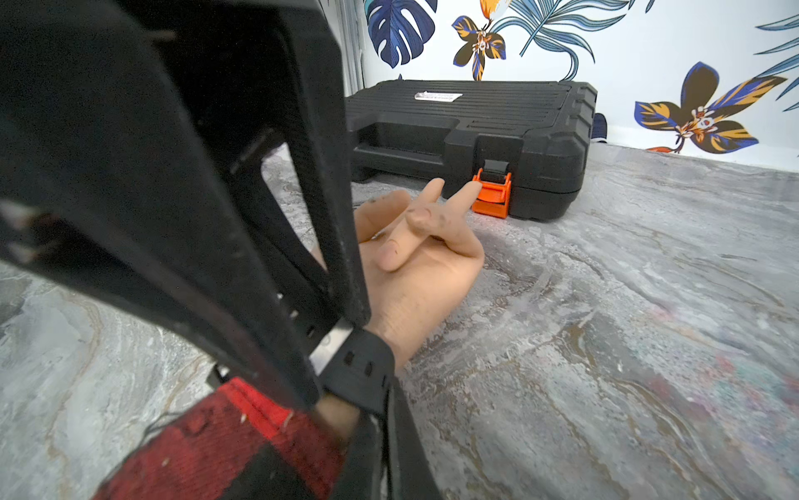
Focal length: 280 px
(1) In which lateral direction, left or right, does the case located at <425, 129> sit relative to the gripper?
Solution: right
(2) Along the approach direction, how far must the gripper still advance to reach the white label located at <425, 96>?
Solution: roughly 40.7 cm
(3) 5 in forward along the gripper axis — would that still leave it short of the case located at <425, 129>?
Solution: yep
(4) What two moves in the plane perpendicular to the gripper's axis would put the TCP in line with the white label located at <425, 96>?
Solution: 5.4 cm to the right; 8.6 cm up
